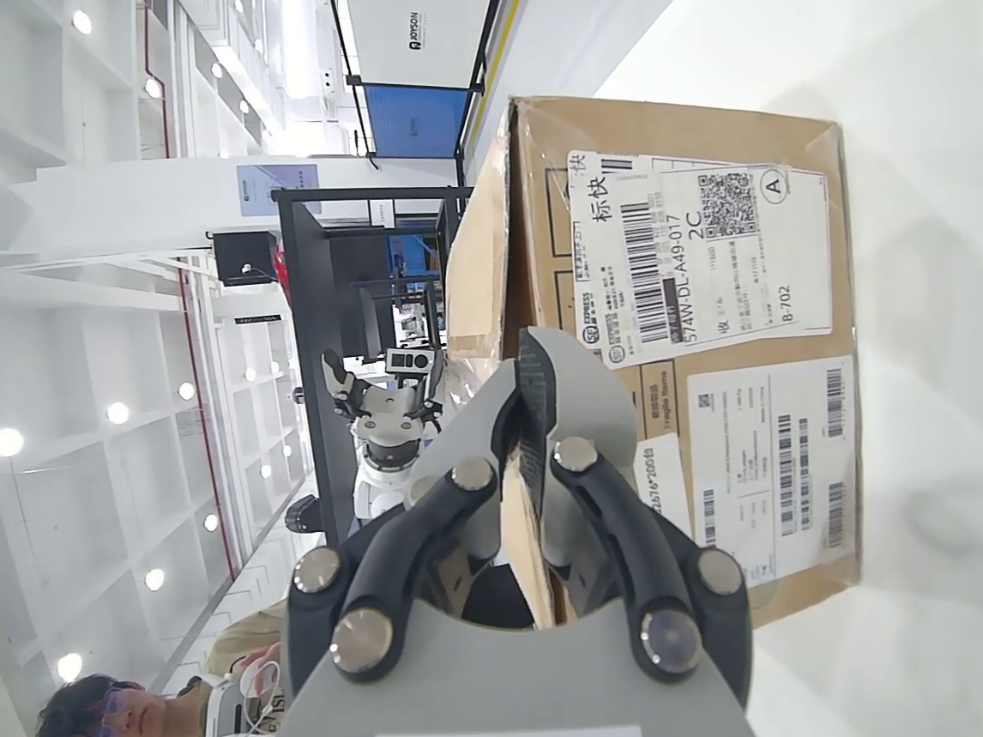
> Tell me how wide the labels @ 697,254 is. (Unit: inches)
3.2in
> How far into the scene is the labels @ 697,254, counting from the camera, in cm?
17.7cm
